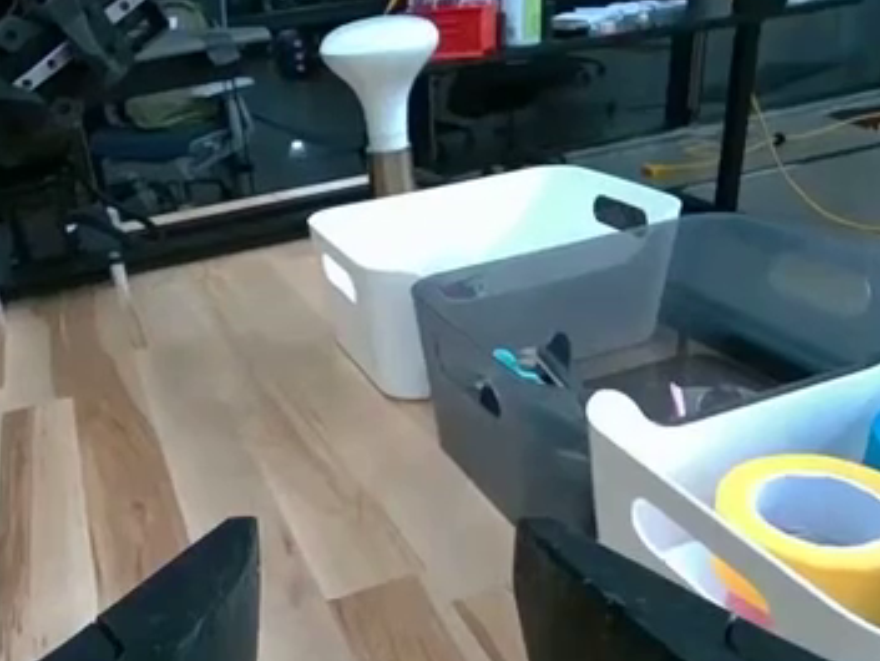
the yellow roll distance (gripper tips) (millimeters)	212
